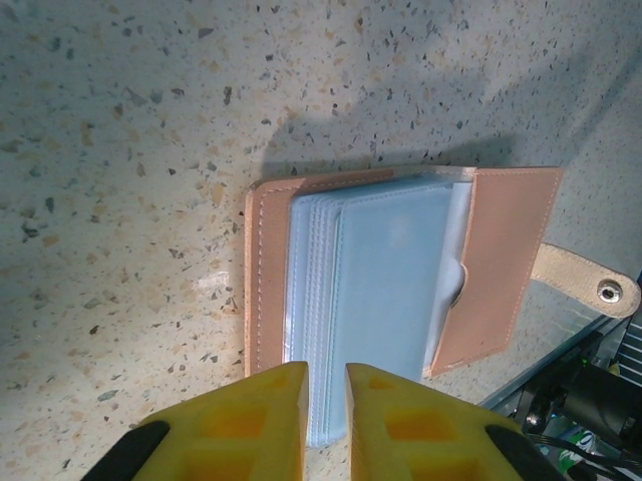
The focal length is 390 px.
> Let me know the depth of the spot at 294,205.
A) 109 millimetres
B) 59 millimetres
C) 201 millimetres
A) 109 millimetres
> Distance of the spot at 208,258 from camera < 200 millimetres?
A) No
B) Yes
B) Yes
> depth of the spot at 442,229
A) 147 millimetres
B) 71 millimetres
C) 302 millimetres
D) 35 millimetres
A) 147 millimetres
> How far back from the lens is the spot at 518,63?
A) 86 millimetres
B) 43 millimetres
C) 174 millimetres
C) 174 millimetres
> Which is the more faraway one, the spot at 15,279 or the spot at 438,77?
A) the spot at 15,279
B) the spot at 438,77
B) the spot at 438,77
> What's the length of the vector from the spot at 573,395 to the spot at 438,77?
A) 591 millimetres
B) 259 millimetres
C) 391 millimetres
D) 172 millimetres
C) 391 millimetres
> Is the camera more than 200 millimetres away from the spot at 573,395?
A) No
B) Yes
B) Yes
